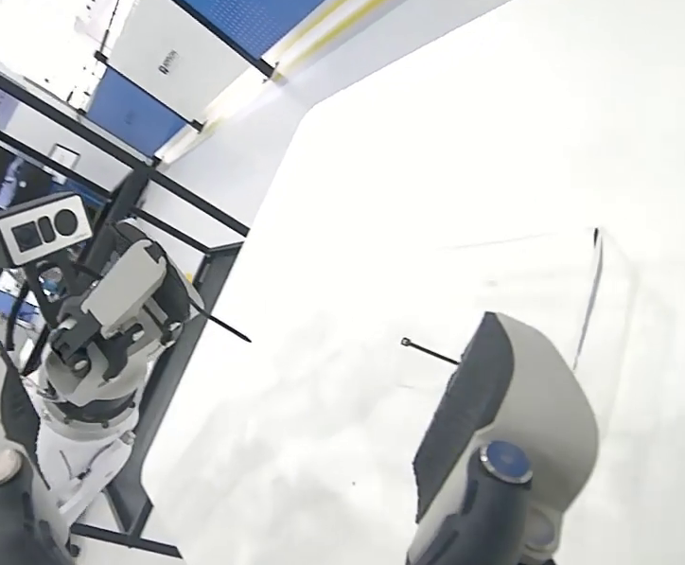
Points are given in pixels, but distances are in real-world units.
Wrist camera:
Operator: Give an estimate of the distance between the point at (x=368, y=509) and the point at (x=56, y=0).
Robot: 580.0 cm
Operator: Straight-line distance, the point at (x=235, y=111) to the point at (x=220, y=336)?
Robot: 252.7 cm
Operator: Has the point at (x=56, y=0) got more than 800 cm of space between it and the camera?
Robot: No
